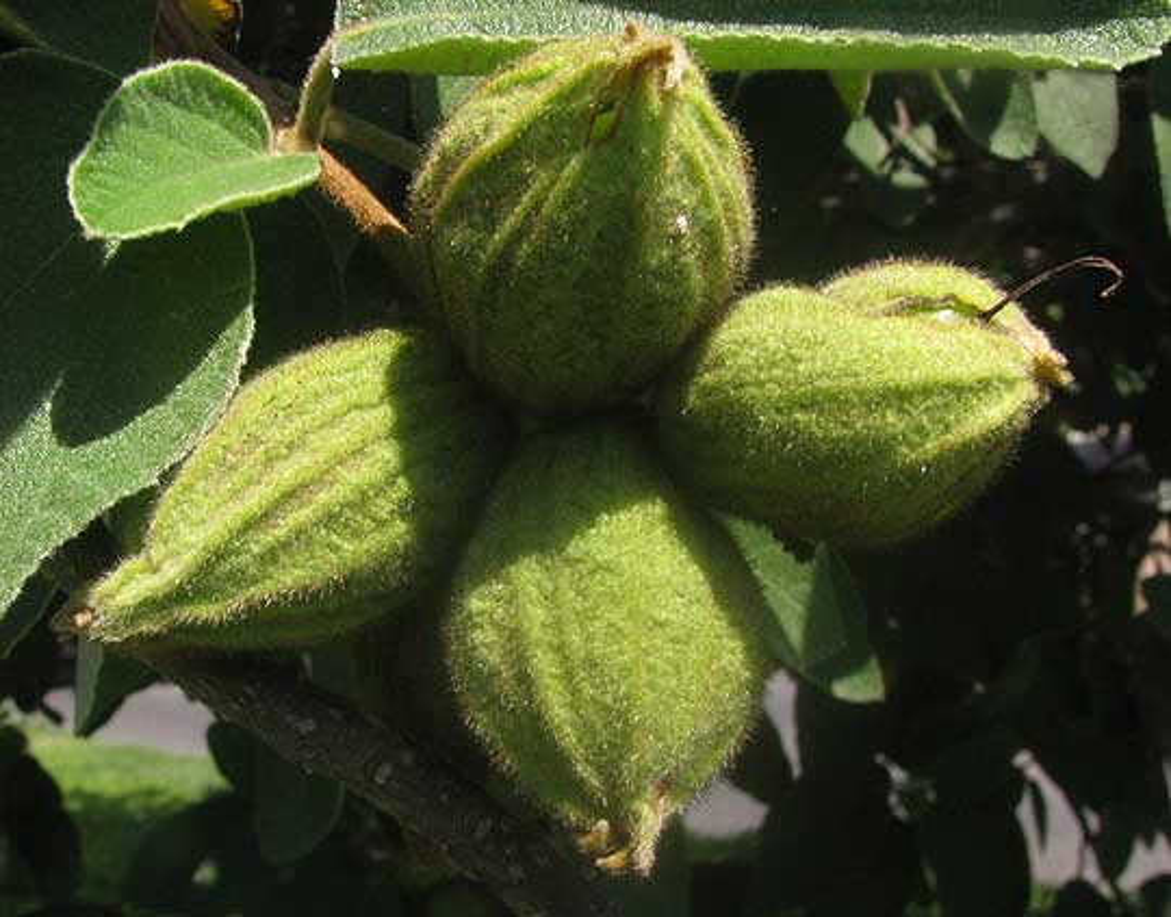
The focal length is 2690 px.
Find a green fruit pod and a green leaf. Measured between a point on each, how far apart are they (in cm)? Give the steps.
Green fruit pod: at (606, 638), depth ≈ 17.9 cm
Green leaf: at (178, 155), depth ≈ 18.4 cm
Difference in the image plane ≈ 4.4 cm
Depth difference = 18.4 − 17.9 = 0.5 cm
Straight-line distance = √(difference in the image plane² + depth difference²) = √(4.4² + 0.5²) = 4.4 cm
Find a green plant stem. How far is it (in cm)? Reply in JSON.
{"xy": [315, 102], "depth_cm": 19.2}
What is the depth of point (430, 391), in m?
0.188
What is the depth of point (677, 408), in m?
0.188
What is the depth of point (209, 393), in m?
0.183
